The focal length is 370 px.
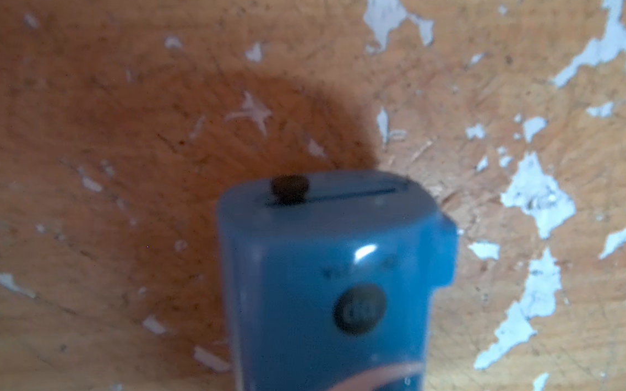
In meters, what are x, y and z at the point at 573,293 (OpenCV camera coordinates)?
(0.075, 0.026, 0.103)

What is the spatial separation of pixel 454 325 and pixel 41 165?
0.103m

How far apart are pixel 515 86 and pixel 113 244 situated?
0.093 metres

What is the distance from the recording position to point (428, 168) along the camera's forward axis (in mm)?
84

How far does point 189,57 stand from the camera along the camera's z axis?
0.231 feet

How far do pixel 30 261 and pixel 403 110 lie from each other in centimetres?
8.4

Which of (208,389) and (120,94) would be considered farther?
(208,389)

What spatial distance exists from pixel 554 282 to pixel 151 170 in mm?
107

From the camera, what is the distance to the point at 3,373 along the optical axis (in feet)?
0.289

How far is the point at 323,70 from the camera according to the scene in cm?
7.4

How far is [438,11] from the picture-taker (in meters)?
0.073

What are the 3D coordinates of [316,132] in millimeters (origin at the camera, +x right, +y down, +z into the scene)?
(1, -12, 78)

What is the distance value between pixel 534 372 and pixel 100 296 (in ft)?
0.405

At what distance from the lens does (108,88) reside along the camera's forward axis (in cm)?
7.1

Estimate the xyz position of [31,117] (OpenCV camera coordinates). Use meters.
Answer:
(-0.052, -0.014, 0.071)

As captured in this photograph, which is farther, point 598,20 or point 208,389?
point 208,389

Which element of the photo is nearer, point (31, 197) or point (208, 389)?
point (31, 197)

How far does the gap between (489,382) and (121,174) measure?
0.375 feet

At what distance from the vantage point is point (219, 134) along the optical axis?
0.076 m

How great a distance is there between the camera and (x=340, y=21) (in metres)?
0.071

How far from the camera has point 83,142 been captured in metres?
0.073
